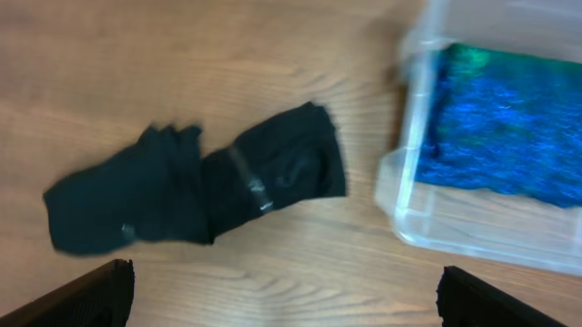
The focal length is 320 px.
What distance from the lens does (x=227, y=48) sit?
42.9 centimetres

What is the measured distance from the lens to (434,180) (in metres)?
0.39

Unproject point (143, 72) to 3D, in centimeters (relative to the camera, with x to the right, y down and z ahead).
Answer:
(-20.2, -12.5, 42.7)

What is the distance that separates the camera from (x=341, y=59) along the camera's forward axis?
1.415 ft

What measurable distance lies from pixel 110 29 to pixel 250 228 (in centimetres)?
33.4

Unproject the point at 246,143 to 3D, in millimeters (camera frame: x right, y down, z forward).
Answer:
(-58, -26, 411)

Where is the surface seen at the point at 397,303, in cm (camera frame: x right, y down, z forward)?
(14.4, 18.9, 42.5)

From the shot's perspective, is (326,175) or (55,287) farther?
(55,287)

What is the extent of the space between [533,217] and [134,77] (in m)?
0.57

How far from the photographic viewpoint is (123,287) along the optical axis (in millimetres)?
91

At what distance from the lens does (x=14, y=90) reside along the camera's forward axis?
0.42 m

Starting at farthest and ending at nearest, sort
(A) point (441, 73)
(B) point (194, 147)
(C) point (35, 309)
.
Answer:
(B) point (194, 147) > (A) point (441, 73) > (C) point (35, 309)

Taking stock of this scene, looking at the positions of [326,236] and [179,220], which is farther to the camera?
[326,236]

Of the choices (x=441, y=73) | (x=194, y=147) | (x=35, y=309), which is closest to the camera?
(x=35, y=309)

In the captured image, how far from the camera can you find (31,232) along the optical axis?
421mm

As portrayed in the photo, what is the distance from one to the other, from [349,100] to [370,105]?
30mm

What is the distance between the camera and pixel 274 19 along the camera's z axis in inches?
16.97

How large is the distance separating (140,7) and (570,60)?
0.58 metres

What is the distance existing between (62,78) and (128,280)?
1.487 ft

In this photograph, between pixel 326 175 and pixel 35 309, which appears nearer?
pixel 35 309

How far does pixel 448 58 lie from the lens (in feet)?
1.24

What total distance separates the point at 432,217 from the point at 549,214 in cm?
15.8

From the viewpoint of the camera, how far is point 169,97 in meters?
0.43
